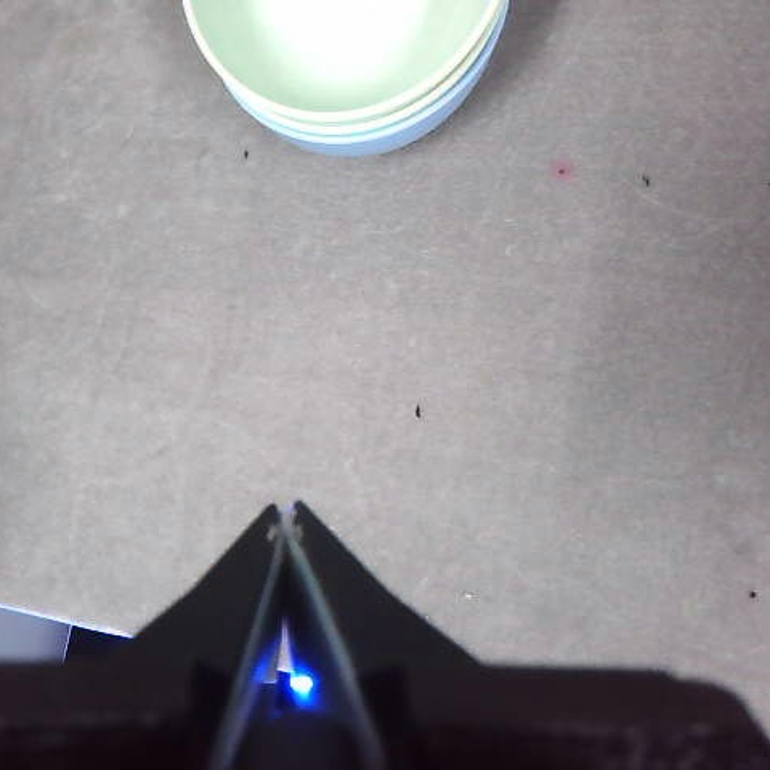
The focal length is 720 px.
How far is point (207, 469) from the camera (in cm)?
36.7
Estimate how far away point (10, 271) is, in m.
0.410
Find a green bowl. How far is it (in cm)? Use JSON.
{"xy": [308, 60], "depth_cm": 38.5}
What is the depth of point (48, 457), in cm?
38.8
